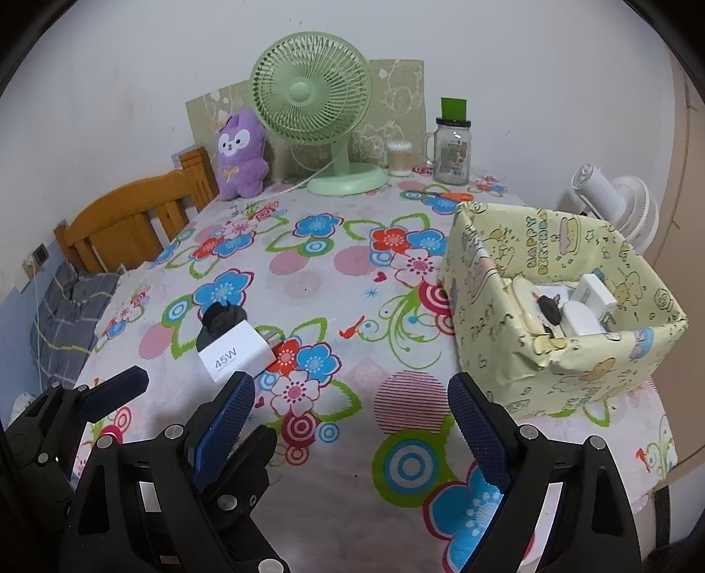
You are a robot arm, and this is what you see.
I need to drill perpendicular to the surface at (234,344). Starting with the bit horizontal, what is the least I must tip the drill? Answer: 88°
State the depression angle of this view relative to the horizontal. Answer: 40°
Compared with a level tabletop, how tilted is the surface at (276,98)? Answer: 87°
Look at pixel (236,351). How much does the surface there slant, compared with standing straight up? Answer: 89°
